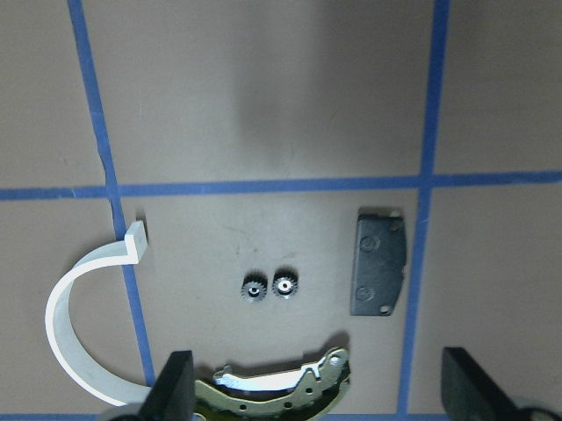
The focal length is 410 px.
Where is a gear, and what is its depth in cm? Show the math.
Location: (255, 287)
Edge pixels: (253, 274), (253, 302)
Apparent span = 302 - 274 = 28 px
Physical span ≈ 2.3 cm
Depth = focal length × physical span / apparent span = 410 × 2.3 / 28 = 33.7 cm
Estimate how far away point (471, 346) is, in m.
0.361
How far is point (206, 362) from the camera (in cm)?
37.9
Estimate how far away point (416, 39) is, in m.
0.269
